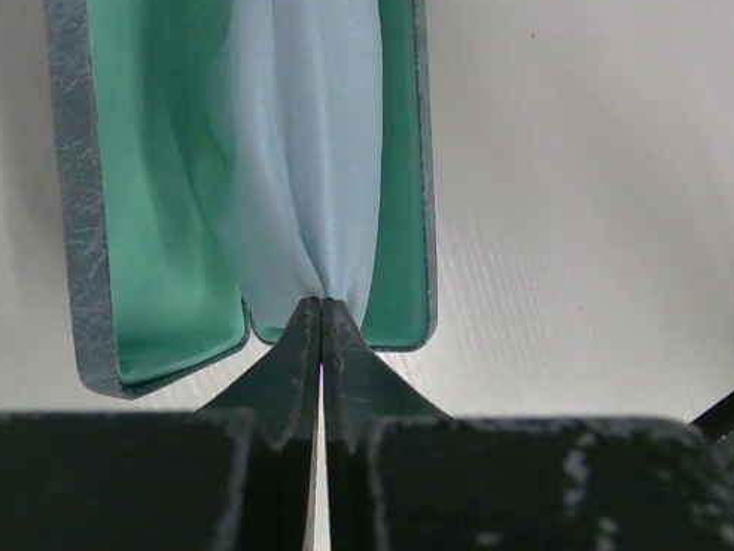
The camera's distance to the point at (704, 192) comes out to 0.327 metres.
Along the camera's viewing axis, the point at (54, 352) is 0.192 metres out.
Between the point at (332, 417) and the point at (119, 179), the one more in the foreground is the point at (332, 417).
The distance separating the point at (54, 352) and the point at (332, 417) is roughly 0.150 metres.
Of the point at (298, 329) and the point at (651, 67), the one nearer the lens is the point at (298, 329).
From the viewpoint of this photo, the point at (691, 523) is 0.033 metres away.
